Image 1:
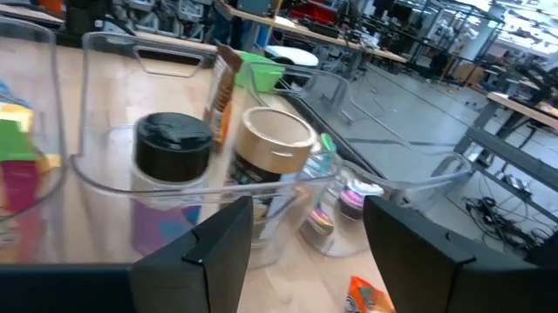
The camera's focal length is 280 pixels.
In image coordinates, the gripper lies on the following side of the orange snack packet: left.
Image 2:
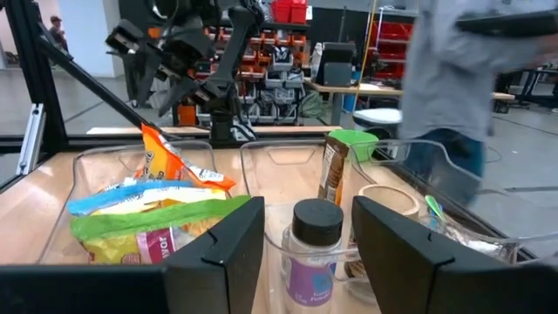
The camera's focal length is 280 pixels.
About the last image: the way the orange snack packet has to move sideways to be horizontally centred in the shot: right.
